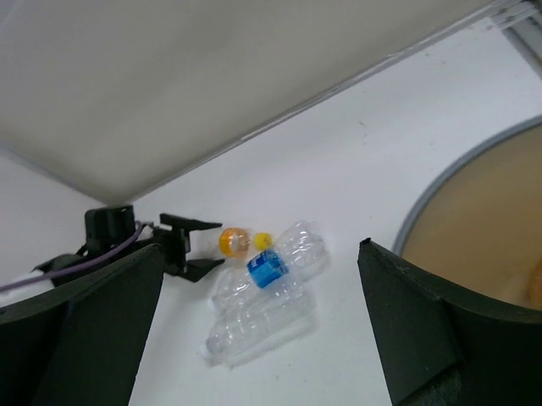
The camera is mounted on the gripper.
(1) How far to go forward till I'm level with the plastic bottle at (300, 247) (cm)? Number only.
Solution: 23.1
(2) Sideways distance, fingertips to the plastic bottle at (300, 247) (cm)?
Solution: 5.3 right
